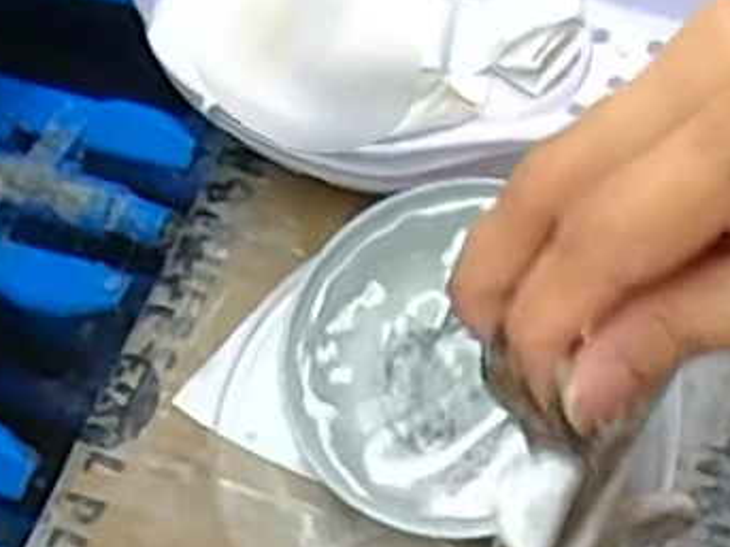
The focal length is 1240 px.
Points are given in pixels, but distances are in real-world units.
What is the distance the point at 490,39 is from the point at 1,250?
222 mm

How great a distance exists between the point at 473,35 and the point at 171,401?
0.162 meters

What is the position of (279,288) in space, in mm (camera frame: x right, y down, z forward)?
(-28, 5, 447)

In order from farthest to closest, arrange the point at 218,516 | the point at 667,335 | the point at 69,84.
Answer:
1. the point at 69,84
2. the point at 218,516
3. the point at 667,335

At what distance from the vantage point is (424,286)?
395mm

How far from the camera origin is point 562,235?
23.5cm

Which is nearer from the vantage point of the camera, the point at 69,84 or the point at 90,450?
the point at 90,450

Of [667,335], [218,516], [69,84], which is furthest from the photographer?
[69,84]

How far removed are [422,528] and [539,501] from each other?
0.369 ft

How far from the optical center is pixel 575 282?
22.9 centimetres

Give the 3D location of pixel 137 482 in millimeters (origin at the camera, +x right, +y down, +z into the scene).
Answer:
(-73, 69, 434)

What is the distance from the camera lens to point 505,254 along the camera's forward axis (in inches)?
9.85

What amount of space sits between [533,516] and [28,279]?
12.54 inches

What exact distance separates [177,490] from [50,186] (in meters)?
0.152

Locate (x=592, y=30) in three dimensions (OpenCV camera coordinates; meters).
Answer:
(0.078, -0.084, 0.420)

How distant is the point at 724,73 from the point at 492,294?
0.067 metres

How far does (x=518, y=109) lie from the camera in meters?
0.414

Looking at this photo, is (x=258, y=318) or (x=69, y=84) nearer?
(x=258, y=318)

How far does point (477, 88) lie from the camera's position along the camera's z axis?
41.8cm

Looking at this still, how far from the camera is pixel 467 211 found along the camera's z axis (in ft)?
1.311

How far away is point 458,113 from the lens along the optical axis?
0.413m

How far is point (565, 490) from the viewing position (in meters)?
0.251
